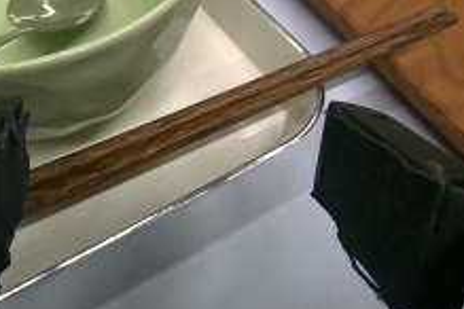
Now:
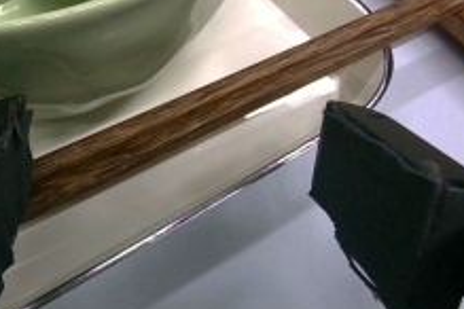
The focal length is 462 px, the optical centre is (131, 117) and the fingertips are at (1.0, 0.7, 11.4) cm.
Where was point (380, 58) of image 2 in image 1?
[313, 96]
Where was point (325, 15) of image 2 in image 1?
[274, 57]
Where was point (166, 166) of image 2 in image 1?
[126, 183]
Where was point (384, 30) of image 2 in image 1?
[316, 74]
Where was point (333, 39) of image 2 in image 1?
[275, 79]
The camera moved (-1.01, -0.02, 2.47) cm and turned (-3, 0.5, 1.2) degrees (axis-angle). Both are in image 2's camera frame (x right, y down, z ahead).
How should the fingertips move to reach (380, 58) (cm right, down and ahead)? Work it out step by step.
Same point in image 1: (313, 96)
Lens distortion: small
With the camera's turn undone = (313, 96) rotated by (3, -0.5, -1.2) degrees = (308, 68)
Shift in x = 308 - 380 = -72 px
Pixels from centre = 308 - 131 = 177 px
Depth = (focal length * move right - pixels from centre * move ahead) / shift = (462 * (-1.01) - 177 * 2.47) / (-72) = (-466.62 - 437.19) / (-72) = -903.81 / (-72) = 12.6 cm
Right of the camera = (x - centre x) * depth / focal length = (380 - 131) * 12.6 / 462 = 6.8 cm
Down from the camera = (y - centre y) * depth / focal length = (58 - 117) * 12.6 / 462 = -1.6 cm
From the fingertips = (right, down, depth) - fingertips = (6.8, -1.6, 12.6) - (1.0, 0.7, 11.4) = (5.8, -2.3, 1.2) cm
Is that point where the fingertips would close? no
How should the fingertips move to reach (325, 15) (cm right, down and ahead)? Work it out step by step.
Same point in image 1: (274, 57)
Lens distortion: small
With the camera's turn undone = (274, 57) rotated by (3, -0.5, -1.2) degrees = (269, 29)
Shift in x = 269 - 325 = -56 px
Pixels from centre = 269 - 131 = 138 px
Depth = (focal length * move right - pixels from centre * move ahead) / shift = (462 * (-1.01) - 138 * 2.47) / (-56) = (-466.62 - 340.86) / (-56) = -807.48 / (-56) = 14.4 cm
Right of the camera = (x - centre x) * depth / focal length = (325 - 131) * 14.4 / 462 = 6.0 cm
Down from the camera = (y - centre y) * depth / focal length = (15 - 117) * 14.4 / 462 = -3.2 cm
From the fingertips = (right, down, depth) - fingertips = (6.0, -3.2, 14.4) - (1.0, 0.7, 11.4) = (5.0, -3.9, 3.0) cm
Is that point where the fingertips would close? no
